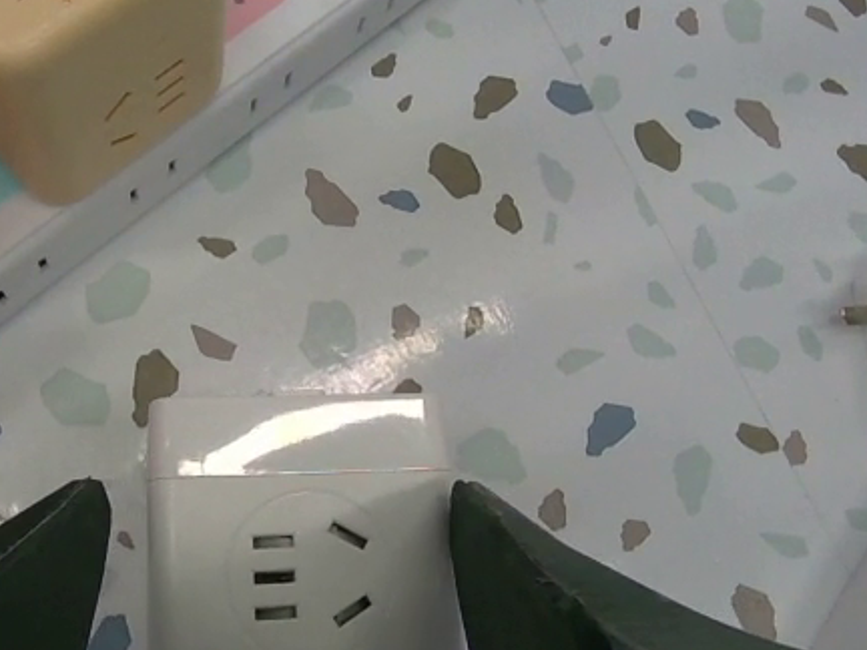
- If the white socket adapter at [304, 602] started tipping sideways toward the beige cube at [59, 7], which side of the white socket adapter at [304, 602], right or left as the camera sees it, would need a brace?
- Left
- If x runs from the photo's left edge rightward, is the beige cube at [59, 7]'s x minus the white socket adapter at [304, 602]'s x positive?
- No
